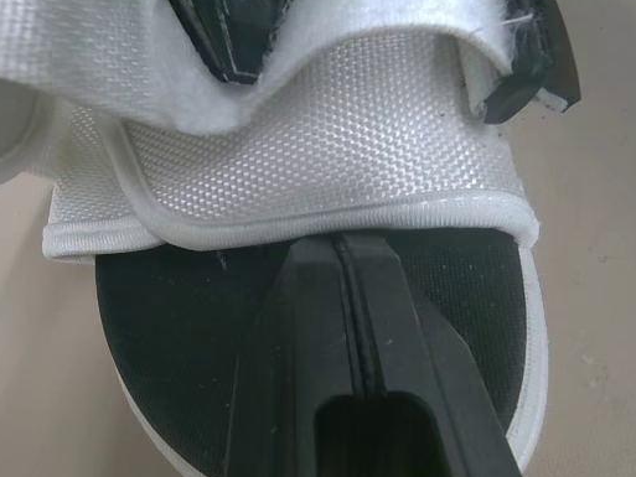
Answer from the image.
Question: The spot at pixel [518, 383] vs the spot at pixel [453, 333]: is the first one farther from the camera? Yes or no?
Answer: Yes

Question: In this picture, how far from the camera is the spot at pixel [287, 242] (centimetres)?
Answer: 9.2 cm

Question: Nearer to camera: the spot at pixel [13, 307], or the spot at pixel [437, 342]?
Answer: The spot at pixel [437, 342]

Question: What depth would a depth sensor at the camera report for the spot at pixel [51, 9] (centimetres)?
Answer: 5.5 cm

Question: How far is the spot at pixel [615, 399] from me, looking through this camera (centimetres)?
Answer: 10.5 cm

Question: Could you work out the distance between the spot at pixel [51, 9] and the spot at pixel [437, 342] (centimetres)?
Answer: 6.4 cm

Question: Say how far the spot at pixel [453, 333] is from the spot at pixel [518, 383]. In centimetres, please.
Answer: 3.6 cm

